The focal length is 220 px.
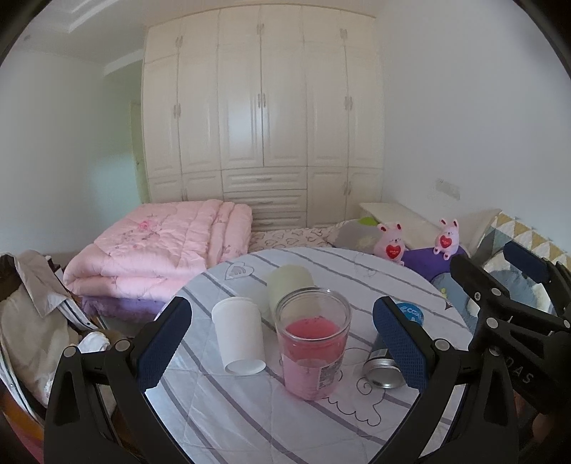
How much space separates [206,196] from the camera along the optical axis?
1981 millimetres

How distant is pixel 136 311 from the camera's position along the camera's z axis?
0.84 meters

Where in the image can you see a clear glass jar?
[314, 343]

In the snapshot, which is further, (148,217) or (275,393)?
(148,217)

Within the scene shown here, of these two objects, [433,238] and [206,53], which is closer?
[433,238]

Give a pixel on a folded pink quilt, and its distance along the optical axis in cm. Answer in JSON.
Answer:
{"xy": [161, 250], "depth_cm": 87.4}

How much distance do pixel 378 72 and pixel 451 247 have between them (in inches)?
74.07

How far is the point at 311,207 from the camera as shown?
2095mm

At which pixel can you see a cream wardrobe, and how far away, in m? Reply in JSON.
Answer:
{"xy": [262, 107], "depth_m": 1.709}

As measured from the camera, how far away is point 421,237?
3.687 feet

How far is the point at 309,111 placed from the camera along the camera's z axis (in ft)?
5.73

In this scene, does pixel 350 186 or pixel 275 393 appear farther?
pixel 350 186

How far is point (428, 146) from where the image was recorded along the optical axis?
1249 millimetres

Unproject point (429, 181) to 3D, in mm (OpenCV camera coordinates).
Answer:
(1081, -389, 1301)

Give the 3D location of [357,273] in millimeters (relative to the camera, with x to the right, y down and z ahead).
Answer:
(163, 83, 445)

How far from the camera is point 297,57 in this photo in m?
1.51

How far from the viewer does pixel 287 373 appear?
19.5 cm

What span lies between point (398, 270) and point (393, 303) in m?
0.41

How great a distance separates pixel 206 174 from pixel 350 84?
161.2cm

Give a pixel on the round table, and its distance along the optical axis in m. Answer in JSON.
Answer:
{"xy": [249, 421], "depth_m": 0.178}

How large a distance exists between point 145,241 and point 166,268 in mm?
270
